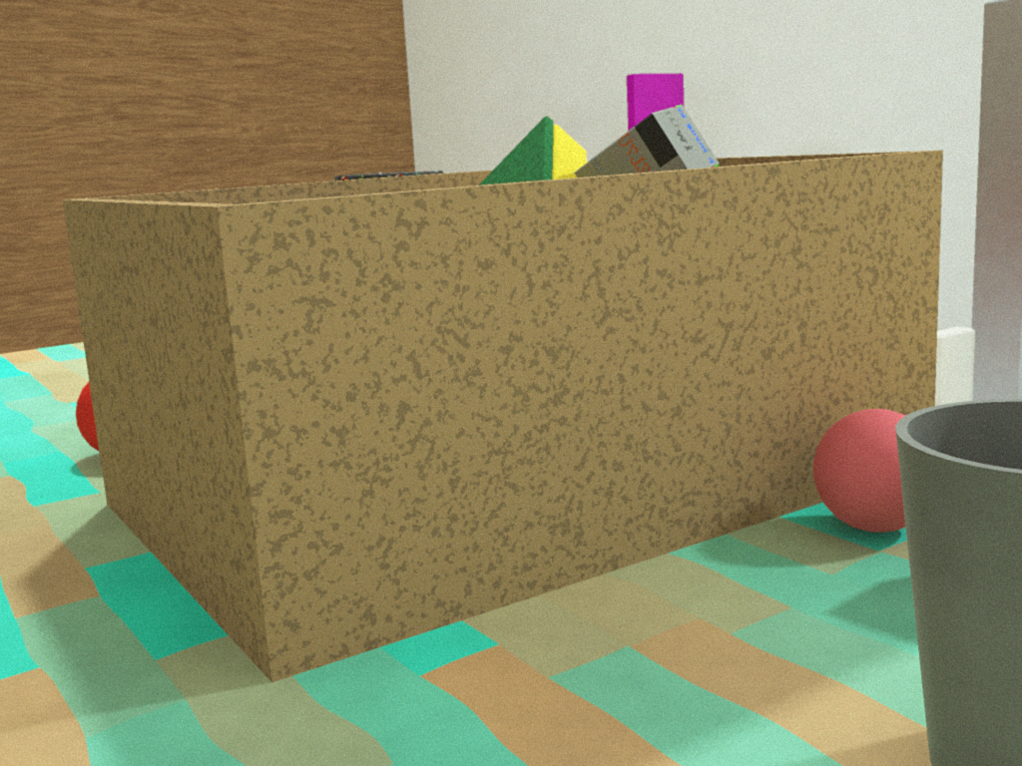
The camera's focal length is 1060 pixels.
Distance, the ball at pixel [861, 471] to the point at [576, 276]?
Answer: 6.2 in
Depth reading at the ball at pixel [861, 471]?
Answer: 18.3 in
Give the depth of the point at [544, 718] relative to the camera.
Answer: 13.7 in
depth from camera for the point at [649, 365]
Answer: 18.0 in
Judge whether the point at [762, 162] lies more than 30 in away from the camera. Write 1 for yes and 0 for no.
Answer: 0
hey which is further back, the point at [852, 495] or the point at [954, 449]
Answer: the point at [852, 495]
